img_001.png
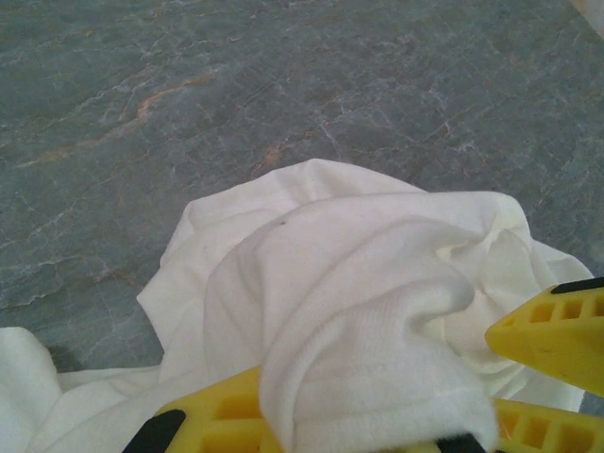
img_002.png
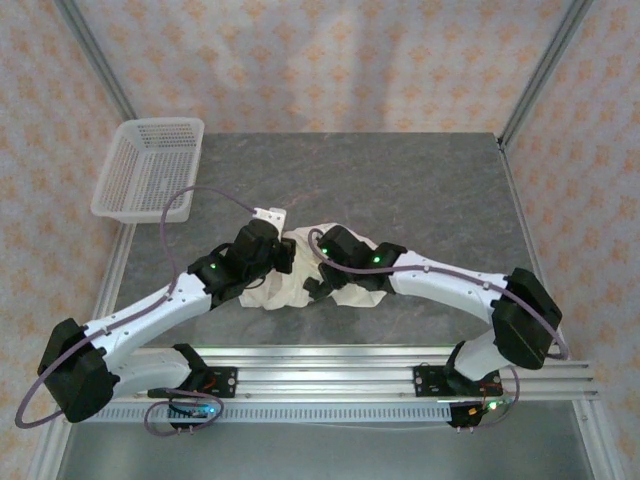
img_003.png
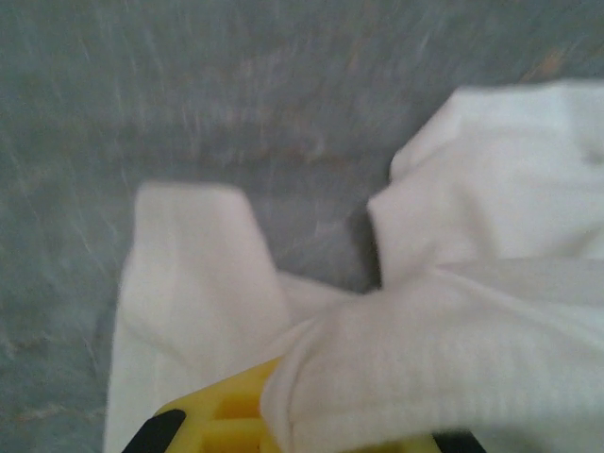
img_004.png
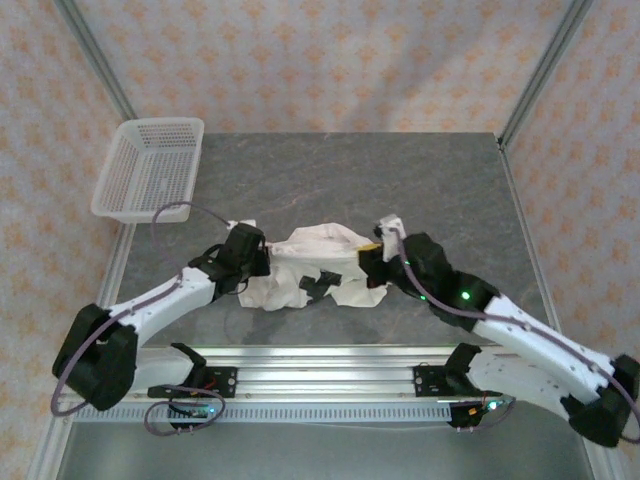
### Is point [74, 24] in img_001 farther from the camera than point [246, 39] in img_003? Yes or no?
yes

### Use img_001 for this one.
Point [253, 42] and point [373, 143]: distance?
about 158 mm

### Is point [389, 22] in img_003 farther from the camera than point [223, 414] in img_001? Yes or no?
yes

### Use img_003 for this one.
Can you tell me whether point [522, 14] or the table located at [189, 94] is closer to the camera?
the table located at [189, 94]

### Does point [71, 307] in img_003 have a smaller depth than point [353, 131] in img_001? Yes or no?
yes

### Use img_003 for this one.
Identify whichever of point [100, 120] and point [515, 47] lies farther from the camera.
point [515, 47]

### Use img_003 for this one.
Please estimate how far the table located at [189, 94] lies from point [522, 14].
about 202 mm

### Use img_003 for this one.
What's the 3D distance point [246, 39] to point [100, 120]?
about 80 mm

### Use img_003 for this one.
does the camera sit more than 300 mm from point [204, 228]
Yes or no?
no

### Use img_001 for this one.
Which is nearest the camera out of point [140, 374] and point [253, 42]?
point [140, 374]

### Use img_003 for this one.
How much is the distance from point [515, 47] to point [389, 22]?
about 79 mm

